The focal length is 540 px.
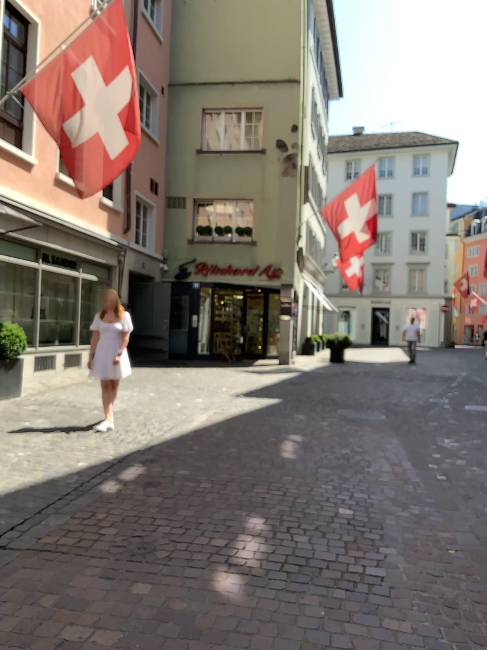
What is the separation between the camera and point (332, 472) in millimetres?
4883

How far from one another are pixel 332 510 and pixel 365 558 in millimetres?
797

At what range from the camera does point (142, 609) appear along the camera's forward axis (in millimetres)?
2498

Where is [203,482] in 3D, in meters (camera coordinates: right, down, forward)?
(-0.34, 1.31, 4.47)

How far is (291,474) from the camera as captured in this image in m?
4.76

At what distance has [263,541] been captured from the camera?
131 inches

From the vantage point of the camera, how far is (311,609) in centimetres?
255

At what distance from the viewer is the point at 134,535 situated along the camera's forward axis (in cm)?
335

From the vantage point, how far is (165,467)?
4.84 m

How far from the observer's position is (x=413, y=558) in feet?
10.5

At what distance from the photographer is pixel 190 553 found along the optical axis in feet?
10.2

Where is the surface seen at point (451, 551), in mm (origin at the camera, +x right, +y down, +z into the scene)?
(1282, 1410, 3367)

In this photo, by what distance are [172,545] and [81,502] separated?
1.03 meters

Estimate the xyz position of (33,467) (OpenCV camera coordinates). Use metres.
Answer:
(-1.82, 1.23, 4.66)
